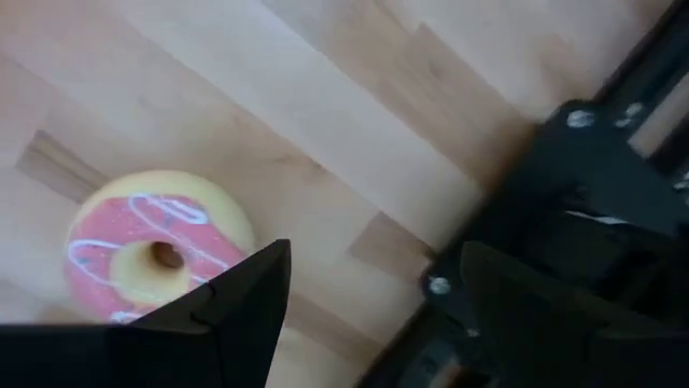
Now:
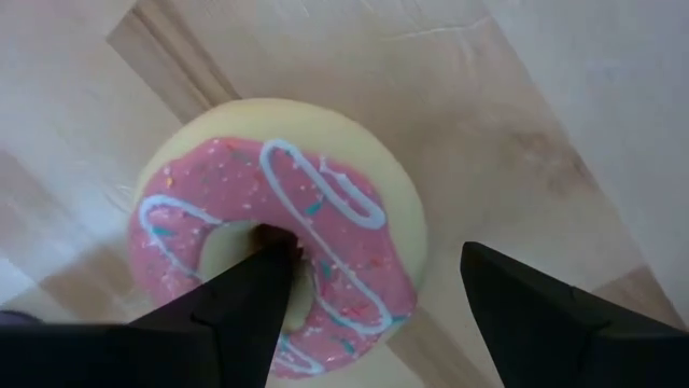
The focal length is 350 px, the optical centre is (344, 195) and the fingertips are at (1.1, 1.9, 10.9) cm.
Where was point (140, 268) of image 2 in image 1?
[75, 288]
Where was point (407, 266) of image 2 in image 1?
[230, 237]
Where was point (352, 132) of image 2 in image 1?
[176, 177]
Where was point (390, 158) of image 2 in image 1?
[208, 185]
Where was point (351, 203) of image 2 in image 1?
[185, 213]
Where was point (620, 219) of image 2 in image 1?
[353, 189]
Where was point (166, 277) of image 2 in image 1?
[91, 289]
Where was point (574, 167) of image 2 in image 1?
[315, 168]
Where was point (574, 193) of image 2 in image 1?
[320, 182]
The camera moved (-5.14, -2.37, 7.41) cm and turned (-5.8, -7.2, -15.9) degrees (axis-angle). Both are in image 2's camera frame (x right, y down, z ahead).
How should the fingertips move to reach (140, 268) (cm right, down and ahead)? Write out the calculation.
In image 1: (75, 288)
Lens distortion: small
With the camera's turn undone = (75, 288) rotated by (5.8, 7.2, 15.9) degrees = (132, 182)
Parallax in y = 182 - 268 = -86 px
Pixels from centre = 182 - 195 = -13 px
Depth = (focal length * move down - pixels from centre * move ahead) / parallax = (350 * (-2.37) - (-13) * 7.41) / (-86) = (-829.5 - (-96.33)) / (-86) = -733.17 / (-86) = 8.5 cm
Right of the camera = (x - centre x) * depth / focal length = (140 - 344) * 8.5 / 350 = -5.0 cm
Down from the camera = (y - centre y) * depth / focal length = (268 - 195) * 8.5 / 350 = 1.8 cm
From the fingertips = (right, down, depth) - fingertips = (-5.0, 1.8, 8.5) - (1.1, 1.9, 10.9) = (-6.1, -0.1, -2.4) cm
Would closing now pinch that exact spot? no
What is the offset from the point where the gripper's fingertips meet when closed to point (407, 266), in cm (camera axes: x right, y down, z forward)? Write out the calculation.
In image 1: (230, 237)
Lens distortion: small
With the camera's turn undone = (230, 237) rotated by (5.8, 7.2, 15.9) degrees = (275, 175)
Parallax in x = 275 - 407 = -132 px
Pixels from centre = 275 - 344 = -69 px
Depth = (focal length * move right - pixels from centre * move ahead) / parallax = (350 * (-5.14) - (-69) * 7.41) / (-132) = (-1799 - (-511.29)) / (-132) = -1287.71 / (-132) = 9.8 cm
Right of the camera = (x - centre x) * depth / focal length = (407 - 344) * 9.8 / 350 = 1.8 cm
Down from the camera = (y - centre y) * depth / focal length = (266 - 195) * 9.8 / 350 = 2.0 cm
From the fingertips = (right, down, depth) - fingertips = (1.8, 2.0, 9.8) - (1.1, 1.9, 10.9) = (0.7, 0.1, -1.1) cm
Would closing now pinch that exact spot? yes
